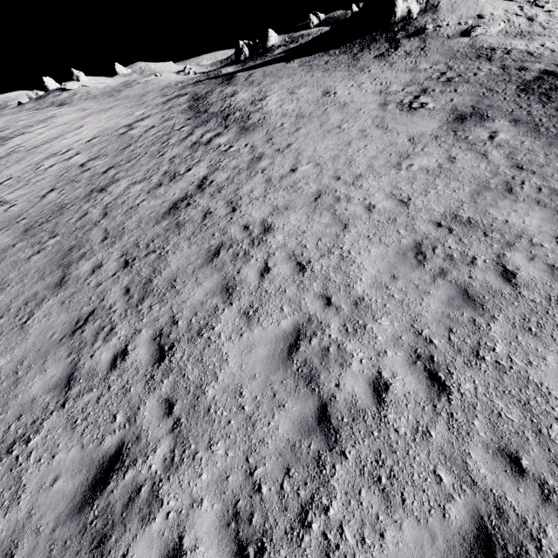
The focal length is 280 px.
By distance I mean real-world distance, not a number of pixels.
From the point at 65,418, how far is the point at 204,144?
14.1 meters

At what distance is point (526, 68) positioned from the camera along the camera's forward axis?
15.2m

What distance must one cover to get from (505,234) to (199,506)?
903cm

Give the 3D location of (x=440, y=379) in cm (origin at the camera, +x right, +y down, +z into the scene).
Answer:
(294, 183, 508)

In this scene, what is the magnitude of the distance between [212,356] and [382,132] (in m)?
12.2

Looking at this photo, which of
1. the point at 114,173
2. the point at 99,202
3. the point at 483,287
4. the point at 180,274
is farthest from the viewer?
the point at 114,173

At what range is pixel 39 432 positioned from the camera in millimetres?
5629

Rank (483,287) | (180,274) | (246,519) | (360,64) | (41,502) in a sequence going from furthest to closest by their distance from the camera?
(360,64)
(180,274)
(483,287)
(41,502)
(246,519)

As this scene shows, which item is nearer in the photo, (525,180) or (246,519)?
(246,519)

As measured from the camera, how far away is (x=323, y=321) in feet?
21.0

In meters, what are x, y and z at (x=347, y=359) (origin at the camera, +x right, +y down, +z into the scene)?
(1.39, 1.63, 5.65)

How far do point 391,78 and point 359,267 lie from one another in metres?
17.0

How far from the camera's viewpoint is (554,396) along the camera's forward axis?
4.59 metres

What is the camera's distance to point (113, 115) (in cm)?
2384

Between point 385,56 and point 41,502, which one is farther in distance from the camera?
point 385,56

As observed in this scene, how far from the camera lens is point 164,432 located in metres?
5.25

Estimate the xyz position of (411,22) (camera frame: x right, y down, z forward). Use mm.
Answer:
(11303, -21972, 23875)

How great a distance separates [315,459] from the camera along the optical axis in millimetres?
4531

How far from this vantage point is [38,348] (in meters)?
7.22

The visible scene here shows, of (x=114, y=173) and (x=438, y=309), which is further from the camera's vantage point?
(x=114, y=173)

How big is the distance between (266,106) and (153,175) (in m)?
9.18

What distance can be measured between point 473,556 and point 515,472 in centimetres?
129

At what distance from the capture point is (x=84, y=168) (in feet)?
51.8
